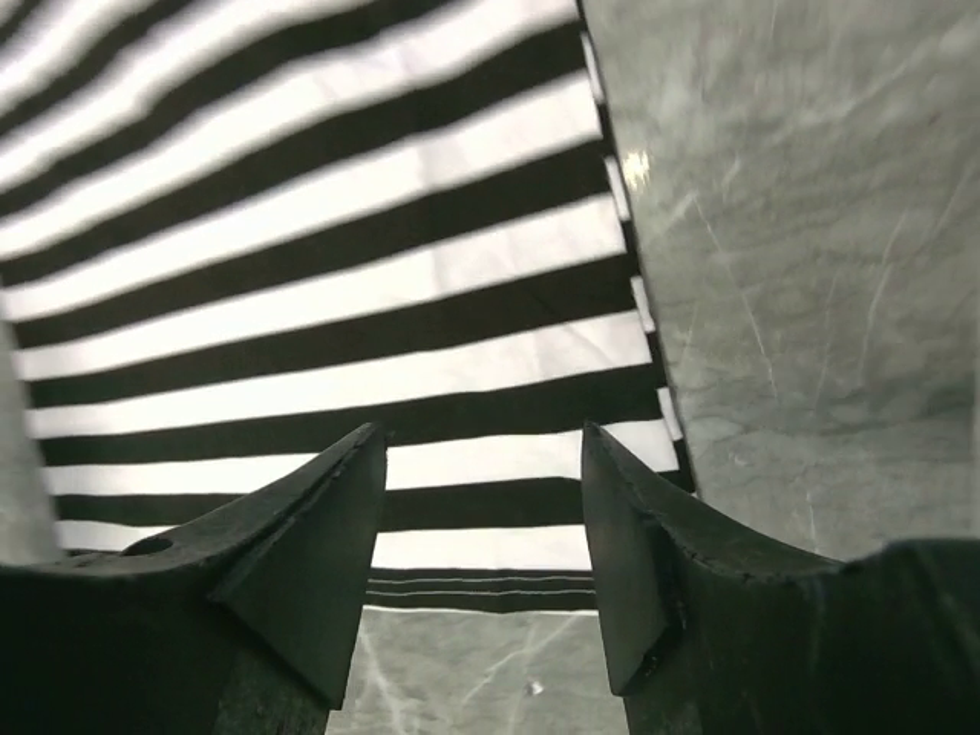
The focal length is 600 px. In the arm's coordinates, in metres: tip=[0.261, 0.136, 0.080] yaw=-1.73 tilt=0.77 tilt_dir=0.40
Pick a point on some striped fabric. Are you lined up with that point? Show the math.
Striped fabric: at (297, 221)
Where the gripper would land if it went straight down: (585, 371)
Gap right in the image ~ -0.131 m
Gap up in the image ~ 0.052 m
Image right, in the arm's axes = (cos(yaw), sin(yaw)) = (cos(-1.73), sin(-1.73)) = (-0.159, -0.987)
Image up, in the arm's axes = (-sin(yaw), cos(yaw)) = (0.987, -0.159)
Move = gap right * image right + gap up * image up = -0.131 * (-0.159, -0.987) + 0.052 * (0.987, -0.159) = (0.072, 0.121) m
Target = tip + move = (0.261, 0.136) + (0.072, 0.121) = (0.333, 0.257) m
Distance to move = sqrt(0.072**2 + 0.121**2) = 0.141 m
Lined up (within 0.02 m)? 0.141 >= 0.02, so no
